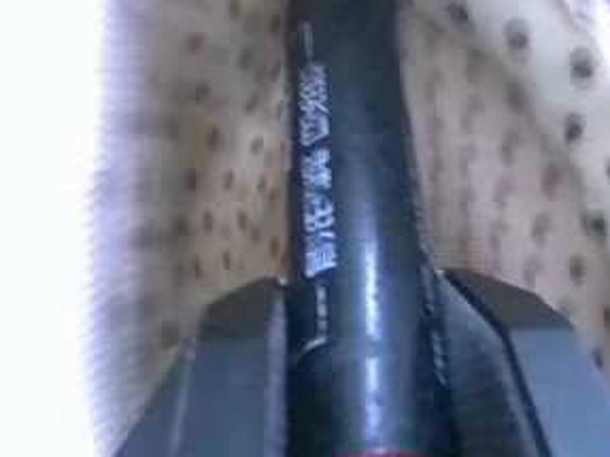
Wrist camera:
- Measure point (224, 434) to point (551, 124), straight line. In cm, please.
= 5.1
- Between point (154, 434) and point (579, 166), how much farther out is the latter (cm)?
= 2.2
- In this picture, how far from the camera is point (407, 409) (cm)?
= 8.1
